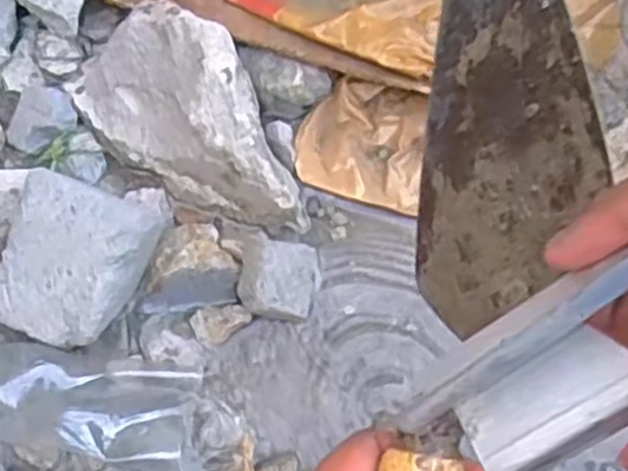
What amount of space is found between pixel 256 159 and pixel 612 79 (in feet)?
0.898

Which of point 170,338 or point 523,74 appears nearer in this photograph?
point 523,74

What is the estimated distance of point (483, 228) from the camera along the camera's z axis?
29.0 cm

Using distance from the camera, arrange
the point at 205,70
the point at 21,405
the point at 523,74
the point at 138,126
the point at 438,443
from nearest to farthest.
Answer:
the point at 438,443, the point at 523,74, the point at 21,405, the point at 205,70, the point at 138,126

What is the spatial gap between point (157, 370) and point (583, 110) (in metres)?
0.332

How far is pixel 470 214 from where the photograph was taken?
29.5cm

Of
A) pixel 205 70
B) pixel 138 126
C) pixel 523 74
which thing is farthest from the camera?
pixel 138 126

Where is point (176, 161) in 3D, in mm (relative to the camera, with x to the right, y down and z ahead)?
(-95, -51, 548)

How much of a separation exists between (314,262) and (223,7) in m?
0.194

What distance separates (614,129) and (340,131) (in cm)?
19.5

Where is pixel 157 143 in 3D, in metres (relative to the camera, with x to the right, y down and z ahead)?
(-0.109, -0.064, 0.554)

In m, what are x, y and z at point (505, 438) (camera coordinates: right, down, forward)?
(0.057, 0.061, 0.243)

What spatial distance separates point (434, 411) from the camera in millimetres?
221

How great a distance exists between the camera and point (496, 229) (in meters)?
0.285

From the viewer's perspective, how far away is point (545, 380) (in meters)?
0.238

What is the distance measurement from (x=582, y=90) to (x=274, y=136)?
1.113ft

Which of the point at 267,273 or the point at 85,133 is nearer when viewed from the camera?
the point at 267,273

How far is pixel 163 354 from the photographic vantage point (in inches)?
19.82

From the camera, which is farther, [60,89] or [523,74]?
[60,89]

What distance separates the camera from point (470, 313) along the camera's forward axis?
0.294m

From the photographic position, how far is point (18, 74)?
23.00 inches

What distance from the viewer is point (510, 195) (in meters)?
0.280
